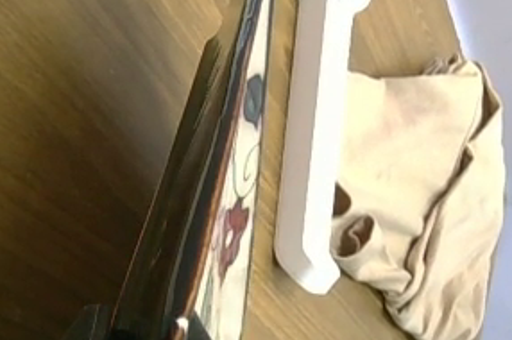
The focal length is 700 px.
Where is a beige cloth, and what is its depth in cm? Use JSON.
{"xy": [416, 224], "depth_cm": 51.0}
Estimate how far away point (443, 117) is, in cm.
50.1
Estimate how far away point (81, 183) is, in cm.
26.4
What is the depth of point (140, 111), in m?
0.289
